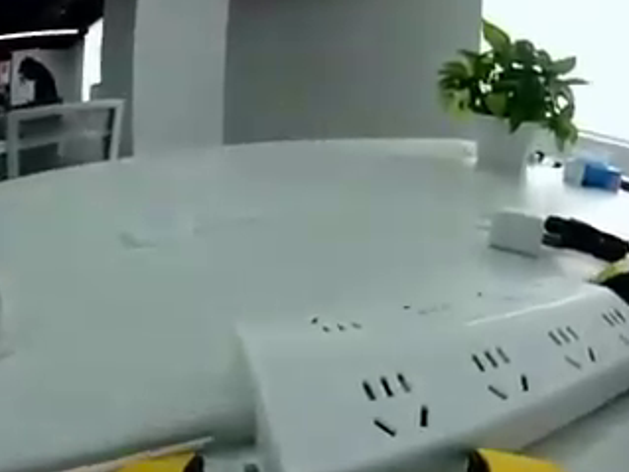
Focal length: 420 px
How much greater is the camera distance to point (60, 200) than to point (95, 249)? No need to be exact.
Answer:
About 0.17 m
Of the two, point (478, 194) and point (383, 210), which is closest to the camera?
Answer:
Point (383, 210)
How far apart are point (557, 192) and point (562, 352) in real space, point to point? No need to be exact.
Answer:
About 0.69 m
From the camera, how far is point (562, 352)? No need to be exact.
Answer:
About 0.15 m
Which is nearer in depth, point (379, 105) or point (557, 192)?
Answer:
Point (557, 192)
